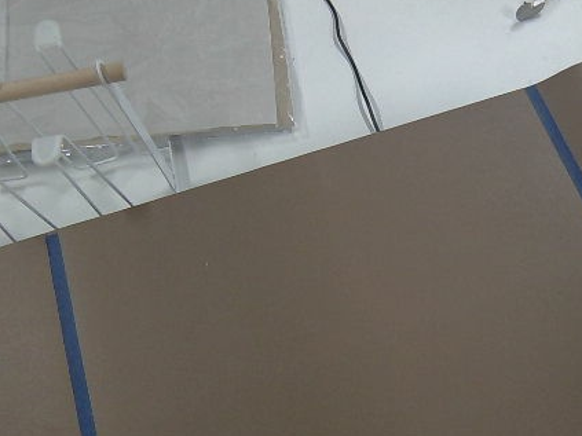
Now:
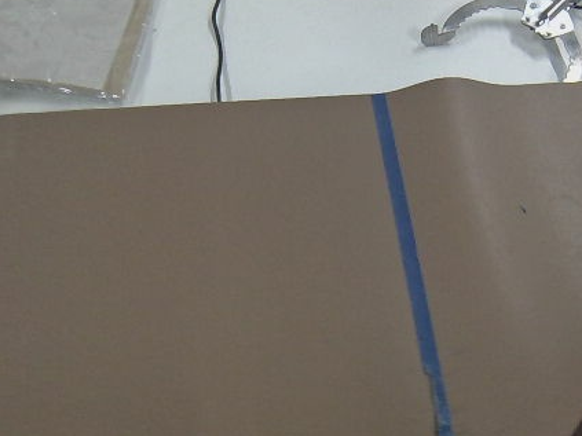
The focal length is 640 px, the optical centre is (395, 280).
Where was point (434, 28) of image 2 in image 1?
[527, 5]
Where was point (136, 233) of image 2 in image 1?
[394, 240]
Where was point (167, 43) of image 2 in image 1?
[308, 69]
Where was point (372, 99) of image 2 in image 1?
[527, 92]
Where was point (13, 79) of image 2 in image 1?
[202, 130]
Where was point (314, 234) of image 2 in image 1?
[523, 213]
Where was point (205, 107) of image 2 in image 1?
[405, 129]
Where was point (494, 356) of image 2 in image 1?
out of view
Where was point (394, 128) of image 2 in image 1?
[554, 113]
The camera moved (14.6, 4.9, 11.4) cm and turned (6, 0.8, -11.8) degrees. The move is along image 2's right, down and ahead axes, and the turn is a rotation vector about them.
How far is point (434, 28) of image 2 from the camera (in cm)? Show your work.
Same point in image 1: (527, 5)
Lens distortion: small
With the camera's turn undone = (527, 5) rotated by (-6, -0.8, 11.8) degrees = (558, 112)
Parallax in x = 558 − 434 = 124 px
Pixels from centre = 558 − 395 = 163 px
Depth = (focal length × move right − pixels from centre × move ahead) ÷ parallax = (640 × 14.6 − 163 × 11.4) ÷ 124 = (9344 − 1858.2) ÷ 124 = 7485.8 ÷ 124 = 60.4 cm
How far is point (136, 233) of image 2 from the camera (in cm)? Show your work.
Same point in image 1: (394, 240)
Lens distortion: small
With the camera's turn undone = (394, 240) rotated by (-6, -0.8, 11.8) degrees = (386, 306)
Parallax in x = 386 − 136 = 250 px
Pixels from centre = 386 − 395 = -9 px
Depth = (focal length × move right − pixels from centre × move ahead) ÷ parallax = (640 × 14.6 − (-9) × 11.4) ÷ 250 = (9344 − (-102.6)) ÷ 250 = 9446.6 ÷ 250 = 37.8 cm
